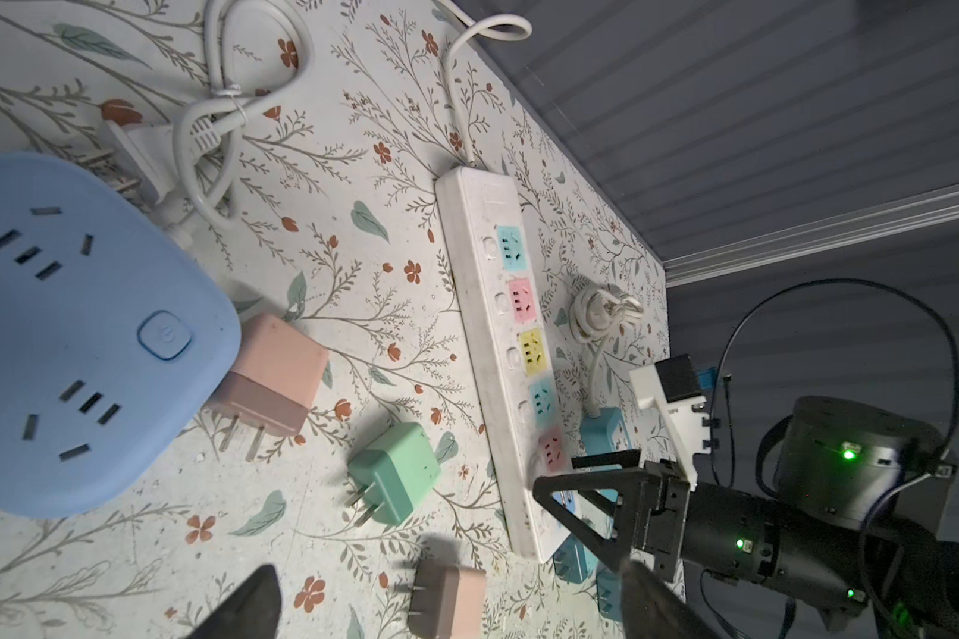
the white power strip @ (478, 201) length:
29.9 cm
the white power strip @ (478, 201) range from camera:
31.2 cm
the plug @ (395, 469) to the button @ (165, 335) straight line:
13.0 cm
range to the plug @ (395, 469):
23.2 cm
